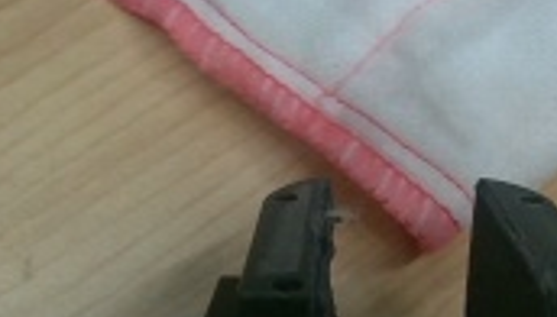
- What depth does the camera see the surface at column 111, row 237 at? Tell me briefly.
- 12.9 cm, roughly.
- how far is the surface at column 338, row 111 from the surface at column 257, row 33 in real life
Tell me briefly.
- Close to 2.4 cm.
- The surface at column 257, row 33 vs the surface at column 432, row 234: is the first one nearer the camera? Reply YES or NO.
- NO.
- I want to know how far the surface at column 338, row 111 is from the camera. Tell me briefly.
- Roughly 13.4 cm from the viewpoint.
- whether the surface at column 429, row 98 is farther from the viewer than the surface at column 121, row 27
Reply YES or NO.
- NO.
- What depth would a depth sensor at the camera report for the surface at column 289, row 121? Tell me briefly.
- 13.5 cm or so.
